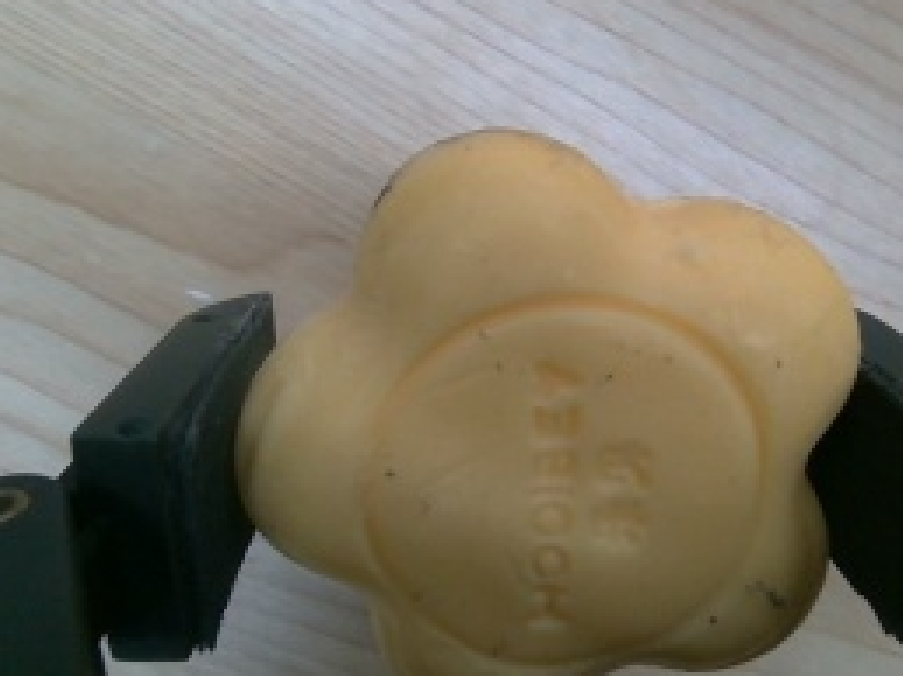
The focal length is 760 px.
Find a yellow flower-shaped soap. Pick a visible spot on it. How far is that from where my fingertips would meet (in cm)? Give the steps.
Where the fingertips would meet: at (538, 366), depth ≈ 11.2 cm
Yellow flower-shaped soap: at (533, 425), depth ≈ 6.5 cm
Forward = object depth - fingertip depth = 6.5 - 11.2 = -4.7 cm
Right of the fingertips ≈ -0.4 cm
Down from the fingertips ≈ 0.2 cm
Distance = sqrt(forward^2 + right^2 + down^2) = sqrt((-4.7)^2 + (-0.4)^2 + 0.2^2) = 4.7 cm
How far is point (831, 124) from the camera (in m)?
0.121
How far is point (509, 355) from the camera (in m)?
0.065
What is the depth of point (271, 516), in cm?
7.3
